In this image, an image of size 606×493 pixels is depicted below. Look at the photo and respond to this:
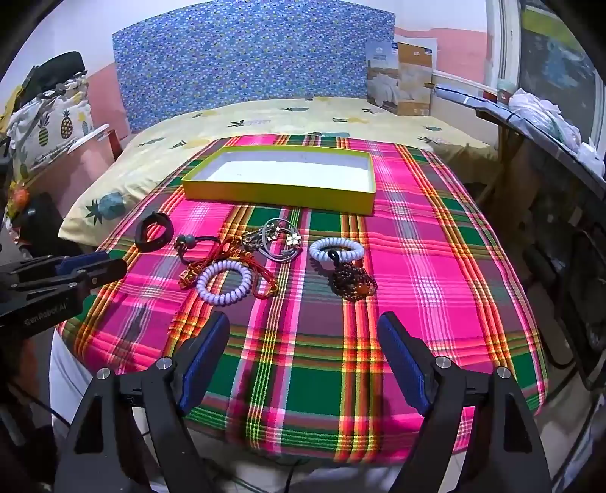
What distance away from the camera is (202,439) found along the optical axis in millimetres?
112

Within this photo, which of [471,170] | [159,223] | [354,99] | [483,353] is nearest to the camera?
[483,353]

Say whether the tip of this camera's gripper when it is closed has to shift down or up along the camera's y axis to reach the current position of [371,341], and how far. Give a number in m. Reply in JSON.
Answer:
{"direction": "down", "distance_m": 0.031}

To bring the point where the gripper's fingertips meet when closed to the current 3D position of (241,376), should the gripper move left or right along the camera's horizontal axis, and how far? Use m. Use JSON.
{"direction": "left", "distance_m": 0.045}

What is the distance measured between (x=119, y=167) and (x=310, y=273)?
3.080ft

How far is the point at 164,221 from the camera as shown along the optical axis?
27.6 centimetres

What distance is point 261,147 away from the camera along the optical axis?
0.399 metres

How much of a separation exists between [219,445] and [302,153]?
0.424 m

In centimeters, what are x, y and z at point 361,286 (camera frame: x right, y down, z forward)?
(5.3, 2.9, 20.2)

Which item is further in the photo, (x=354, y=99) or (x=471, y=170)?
(x=354, y=99)

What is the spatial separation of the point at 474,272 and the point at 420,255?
7.4 cm

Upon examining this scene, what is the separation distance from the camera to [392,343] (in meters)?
0.092

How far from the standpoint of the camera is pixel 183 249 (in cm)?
24.4

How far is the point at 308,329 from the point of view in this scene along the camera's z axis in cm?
17.8

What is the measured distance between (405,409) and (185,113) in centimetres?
171.1

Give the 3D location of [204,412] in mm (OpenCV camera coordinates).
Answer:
(-68, 111, 126)

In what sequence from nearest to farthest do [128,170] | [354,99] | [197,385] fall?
[197,385] → [128,170] → [354,99]

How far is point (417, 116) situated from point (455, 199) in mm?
1309

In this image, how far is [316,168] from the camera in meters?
0.386

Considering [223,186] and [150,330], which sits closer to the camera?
[150,330]

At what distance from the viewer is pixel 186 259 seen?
9.38 inches

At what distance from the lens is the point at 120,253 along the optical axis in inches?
9.55

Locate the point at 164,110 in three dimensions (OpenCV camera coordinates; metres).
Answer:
(-0.900, -0.946, 1.125)

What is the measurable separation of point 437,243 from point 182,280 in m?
0.292

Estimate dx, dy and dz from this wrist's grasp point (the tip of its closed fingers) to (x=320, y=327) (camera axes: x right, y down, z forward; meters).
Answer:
(0.014, 0.022, 0.051)

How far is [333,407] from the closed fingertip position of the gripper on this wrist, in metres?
0.071
